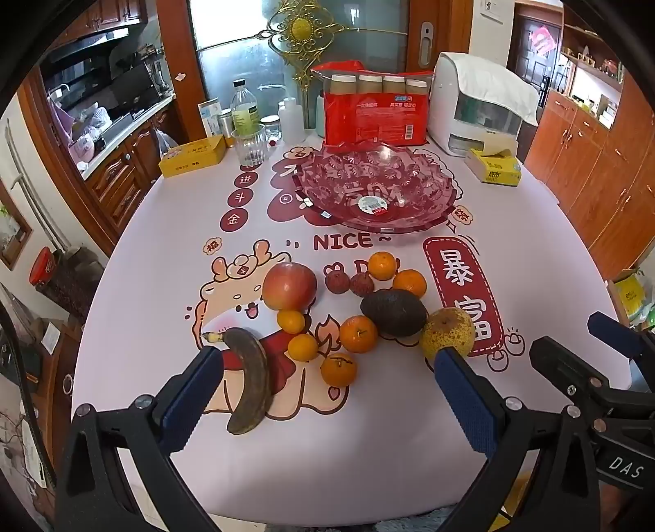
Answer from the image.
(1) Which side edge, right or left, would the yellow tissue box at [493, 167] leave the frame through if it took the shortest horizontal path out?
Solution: right
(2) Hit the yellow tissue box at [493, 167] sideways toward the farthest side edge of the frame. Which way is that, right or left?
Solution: left
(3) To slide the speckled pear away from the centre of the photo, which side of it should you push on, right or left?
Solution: left
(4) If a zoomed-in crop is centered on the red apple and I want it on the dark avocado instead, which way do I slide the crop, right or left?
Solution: right
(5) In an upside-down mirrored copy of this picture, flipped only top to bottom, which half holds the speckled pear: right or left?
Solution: right
